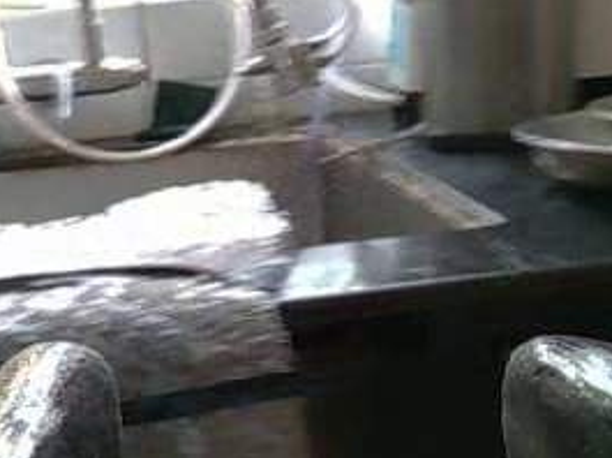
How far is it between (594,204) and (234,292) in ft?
0.767

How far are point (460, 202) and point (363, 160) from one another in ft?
0.649

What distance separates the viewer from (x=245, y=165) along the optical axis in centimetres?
88.3

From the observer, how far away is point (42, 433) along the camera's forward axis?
72 millimetres

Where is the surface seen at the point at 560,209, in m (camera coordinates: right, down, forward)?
(0.137, -0.010, 0.521)

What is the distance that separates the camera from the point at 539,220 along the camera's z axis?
50.4 centimetres

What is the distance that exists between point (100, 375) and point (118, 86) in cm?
80.3

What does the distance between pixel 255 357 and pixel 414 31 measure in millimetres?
503

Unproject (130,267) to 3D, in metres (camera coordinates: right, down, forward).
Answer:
(-0.078, 0.016, 0.398)

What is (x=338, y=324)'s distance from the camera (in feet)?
1.329

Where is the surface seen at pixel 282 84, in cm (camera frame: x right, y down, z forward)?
(-2.1, -11.6, 75.3)

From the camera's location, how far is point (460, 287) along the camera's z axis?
0.414 metres

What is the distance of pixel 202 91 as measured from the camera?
914 millimetres

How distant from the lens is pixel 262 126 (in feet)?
2.965

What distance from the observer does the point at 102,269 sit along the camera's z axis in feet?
1.298

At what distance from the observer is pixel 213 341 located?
379 mm
